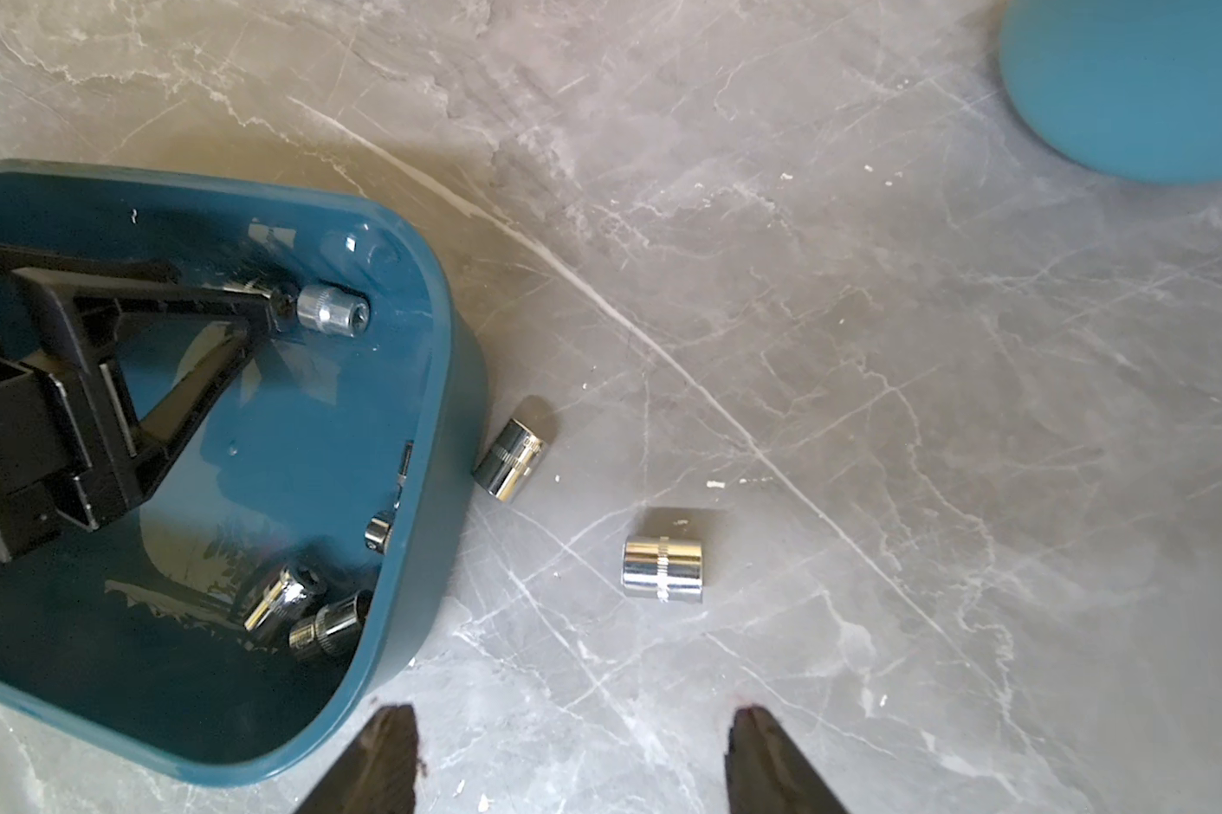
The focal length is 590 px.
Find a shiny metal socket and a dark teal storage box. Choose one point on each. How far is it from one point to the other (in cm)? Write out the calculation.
Shiny metal socket: at (661, 563), depth ≈ 19.3 cm
Dark teal storage box: at (240, 505), depth ≈ 24.8 cm
Gap in the image plane ≈ 16.9 cm
Depth gap = 24.8 - 19.3 = 5.5 cm
Total distance = √(gap in the image plane² + depth gap²) = √(16.9² + 5.5²) = 17.8 cm
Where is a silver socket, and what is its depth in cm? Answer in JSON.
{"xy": [332, 310], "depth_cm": 23.8}
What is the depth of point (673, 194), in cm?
23.5
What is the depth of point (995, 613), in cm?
18.4
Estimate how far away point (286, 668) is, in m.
0.219
